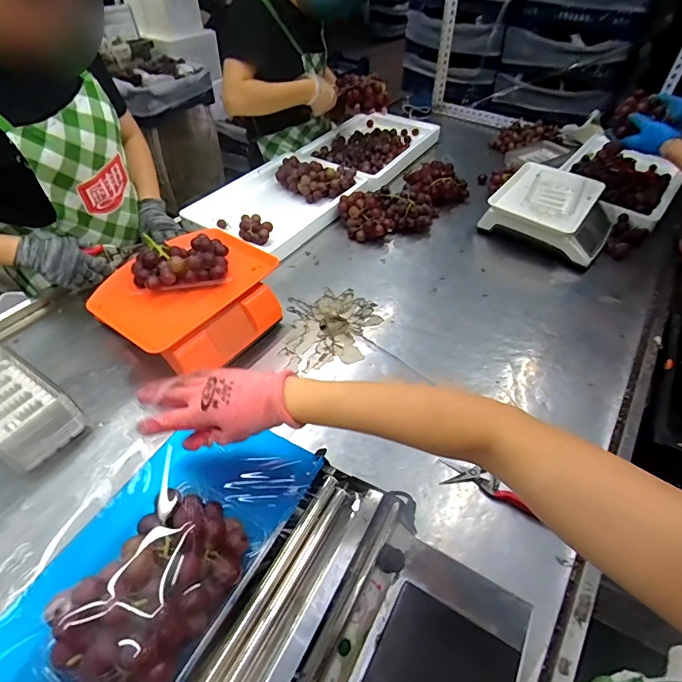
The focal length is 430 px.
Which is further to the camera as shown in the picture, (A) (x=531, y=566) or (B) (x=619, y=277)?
(B) (x=619, y=277)

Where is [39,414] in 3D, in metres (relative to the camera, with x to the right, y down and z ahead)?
(-0.444, 0.109, 0.632)

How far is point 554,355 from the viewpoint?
0.849 meters

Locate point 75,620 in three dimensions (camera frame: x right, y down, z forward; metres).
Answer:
(-0.194, 0.204, 0.312)

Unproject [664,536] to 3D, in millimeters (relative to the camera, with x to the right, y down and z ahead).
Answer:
(179, 108, 236)

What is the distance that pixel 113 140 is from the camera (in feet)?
2.806

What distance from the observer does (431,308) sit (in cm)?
93.3

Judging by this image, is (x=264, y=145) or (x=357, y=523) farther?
(x=264, y=145)

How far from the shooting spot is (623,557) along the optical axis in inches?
9.81

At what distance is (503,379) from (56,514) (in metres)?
0.692

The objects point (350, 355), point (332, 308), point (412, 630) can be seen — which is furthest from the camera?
point (332, 308)

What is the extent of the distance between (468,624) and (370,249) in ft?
2.733

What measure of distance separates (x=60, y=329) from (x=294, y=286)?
47.6cm

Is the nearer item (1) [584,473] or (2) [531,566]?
(1) [584,473]

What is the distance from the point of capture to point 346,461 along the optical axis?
2.217 ft

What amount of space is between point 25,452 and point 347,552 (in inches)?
19.98

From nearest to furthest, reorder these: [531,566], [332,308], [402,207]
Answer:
[531,566]
[332,308]
[402,207]

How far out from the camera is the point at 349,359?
82.1 cm

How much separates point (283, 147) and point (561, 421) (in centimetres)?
114.7

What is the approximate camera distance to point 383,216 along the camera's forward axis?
1.101 meters

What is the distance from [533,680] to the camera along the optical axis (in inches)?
19.36

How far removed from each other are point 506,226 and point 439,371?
0.485 m

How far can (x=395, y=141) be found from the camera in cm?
150.5
